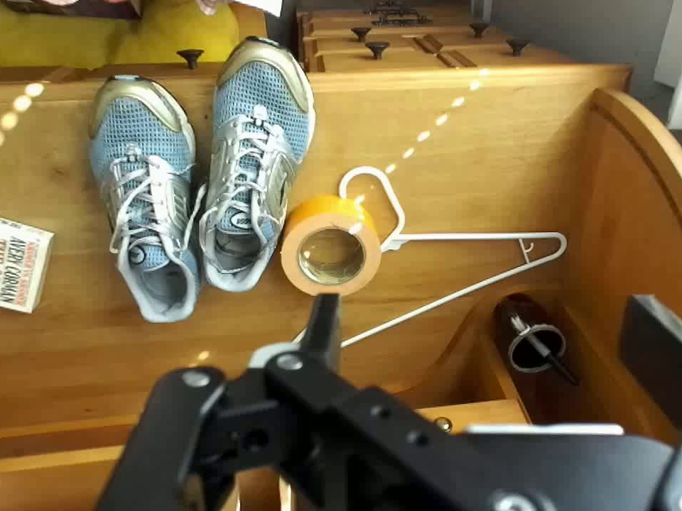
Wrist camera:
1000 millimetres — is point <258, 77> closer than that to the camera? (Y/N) Y
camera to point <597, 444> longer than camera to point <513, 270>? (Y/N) N
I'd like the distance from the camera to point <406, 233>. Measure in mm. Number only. 667
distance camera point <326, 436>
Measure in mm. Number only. 94
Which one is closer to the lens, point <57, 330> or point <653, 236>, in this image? point <653, 236>
